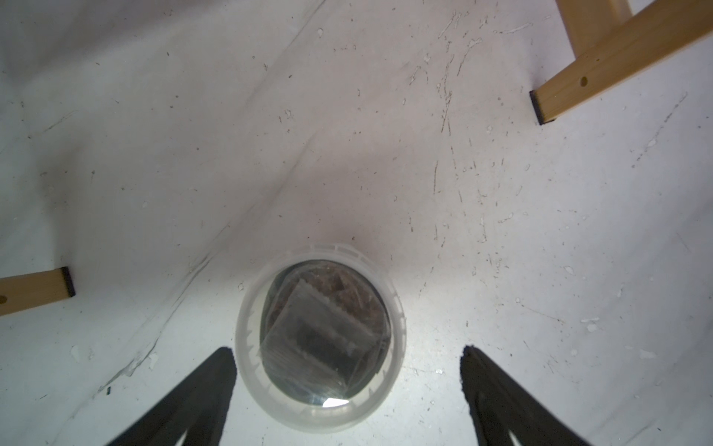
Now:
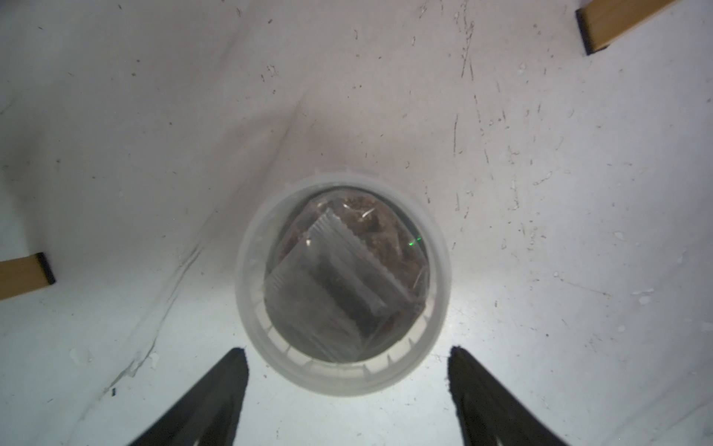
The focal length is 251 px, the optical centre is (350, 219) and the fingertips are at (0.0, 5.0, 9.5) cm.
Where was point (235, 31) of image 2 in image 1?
[261, 81]
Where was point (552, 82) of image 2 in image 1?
[512, 142]
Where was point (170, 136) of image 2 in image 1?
[195, 160]
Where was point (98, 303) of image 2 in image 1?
[108, 305]
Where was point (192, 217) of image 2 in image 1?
[206, 230]
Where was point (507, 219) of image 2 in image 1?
[477, 250]
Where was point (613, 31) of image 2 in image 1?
[559, 108]
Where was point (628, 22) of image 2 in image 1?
[570, 103]
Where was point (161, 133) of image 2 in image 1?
[188, 156]
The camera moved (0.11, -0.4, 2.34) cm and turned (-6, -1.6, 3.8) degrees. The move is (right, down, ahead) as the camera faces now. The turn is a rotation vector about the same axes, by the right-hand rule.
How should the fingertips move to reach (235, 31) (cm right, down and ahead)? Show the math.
In image 1: (261, 81)
Lens distortion: small
With the camera's turn undone = (261, 81) rotated by (6, 1.6, -3.8) degrees = (253, 53)
Parallax in y = 53 - 31 = 22 px
Pixels from centre = 53 - 219 = -166 px
Depth = (focal length * move down - pixels from centre * move ahead) / parallax = (251 * (-0.4) - (-166) * 2.34) / 22 = (-100.4 - (-388.44)) / 22 = 288.04 / 22 = 13.1 cm
Right of the camera ≈ -6.0 cm
Down from the camera ≈ -9.2 cm
Offset = (right, down, depth) - fingertips = (-6.0, -9.2, 13.1) - (0.0, 5.0, 9.5) = (-6.0, -14.2, 3.6) cm
Between the fingers? no
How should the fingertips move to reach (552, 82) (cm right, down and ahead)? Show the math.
In image 1: (512, 142)
Lens distortion: small
With the camera's turn undone = (512, 142) rotated by (6, 1.6, -3.8) degrees = (522, 99)
Parallax in x = 522 - 552 = -30 px
Pixels from centre = 522 - 350 = 172 px
Depth = (focal length * move right - pixels from centre * move ahead) / parallax = (251 * 0.11 - 172 * 2.34) / (-30) = (27.61 - 402.48) / (-30) = -374.87 / (-30) = 12.5 cm
Right of the camera ≈ 10.1 cm
Down from the camera ≈ -6.4 cm
Offset = (right, down, depth) - fingertips = (10.1, -6.4, 12.5) - (0.0, 5.0, 9.5) = (10.1, -11.4, 3.0) cm
Between the fingers? no
